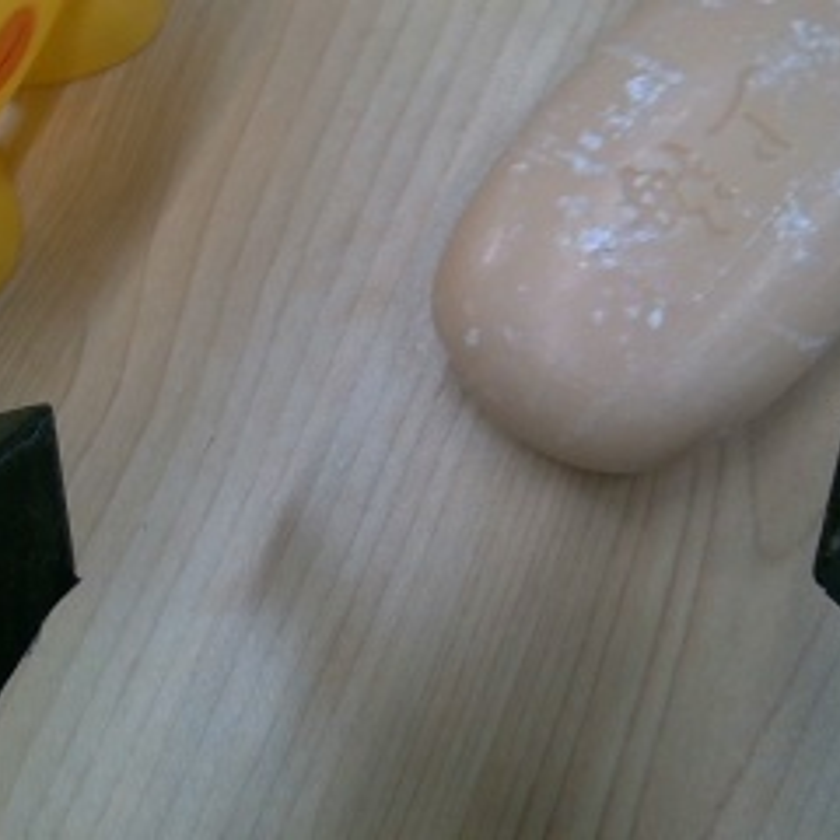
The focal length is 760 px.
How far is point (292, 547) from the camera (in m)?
0.14
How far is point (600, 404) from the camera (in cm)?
10.9
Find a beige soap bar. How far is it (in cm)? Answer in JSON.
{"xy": [705, 204], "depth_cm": 10.7}
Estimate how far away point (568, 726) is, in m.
0.12
